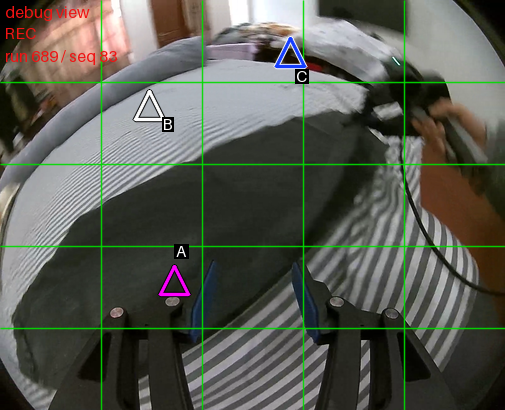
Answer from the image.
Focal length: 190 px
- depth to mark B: 52.4 cm
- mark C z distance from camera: 138.0 cm
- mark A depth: 18.5 cm
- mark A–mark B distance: 62.3 cm
